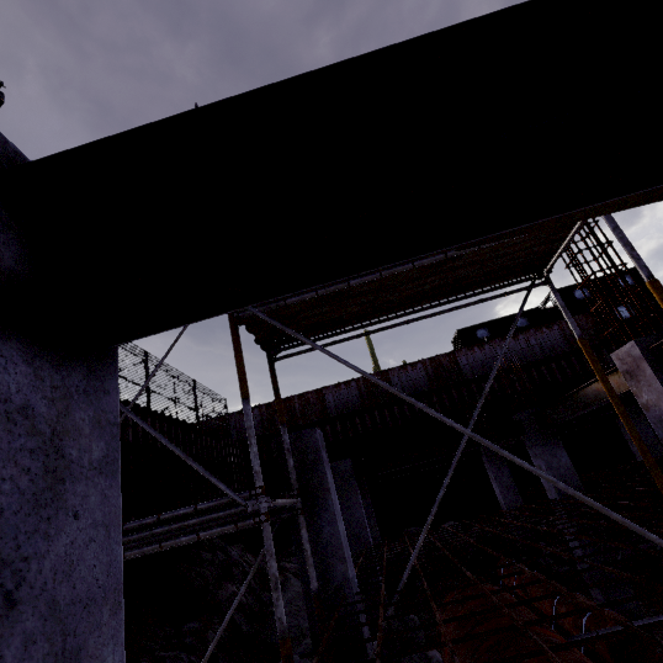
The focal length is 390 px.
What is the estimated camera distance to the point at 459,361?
2290cm

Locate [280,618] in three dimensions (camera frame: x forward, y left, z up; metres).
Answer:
(3.10, 0.41, -2.25)

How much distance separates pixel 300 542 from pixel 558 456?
731cm

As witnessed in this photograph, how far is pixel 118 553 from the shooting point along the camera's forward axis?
1012 mm

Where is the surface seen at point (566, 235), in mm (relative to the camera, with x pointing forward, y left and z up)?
(4745, -2769, 1128)

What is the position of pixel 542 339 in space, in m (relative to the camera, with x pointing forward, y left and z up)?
(22.79, -11.98, -0.46)

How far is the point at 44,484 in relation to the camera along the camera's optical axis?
0.85m

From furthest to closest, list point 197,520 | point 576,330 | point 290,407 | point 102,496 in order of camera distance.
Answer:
point 290,407
point 576,330
point 197,520
point 102,496

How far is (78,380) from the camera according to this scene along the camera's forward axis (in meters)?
1.04

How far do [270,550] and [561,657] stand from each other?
234cm

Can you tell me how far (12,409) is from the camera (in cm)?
82

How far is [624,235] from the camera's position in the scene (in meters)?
3.95

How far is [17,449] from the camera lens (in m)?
0.80

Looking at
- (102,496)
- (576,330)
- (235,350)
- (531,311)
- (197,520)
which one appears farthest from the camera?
(531,311)

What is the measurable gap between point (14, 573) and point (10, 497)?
138 mm

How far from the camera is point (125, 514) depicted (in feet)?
33.2

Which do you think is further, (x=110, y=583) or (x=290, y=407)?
(x=290, y=407)

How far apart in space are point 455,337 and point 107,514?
30432mm

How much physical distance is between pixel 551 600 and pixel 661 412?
5242 mm

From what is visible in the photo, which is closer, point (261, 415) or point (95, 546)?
point (95, 546)

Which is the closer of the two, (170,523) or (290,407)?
(170,523)

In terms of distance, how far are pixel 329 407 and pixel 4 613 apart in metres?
22.5

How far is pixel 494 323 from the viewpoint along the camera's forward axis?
2867 centimetres
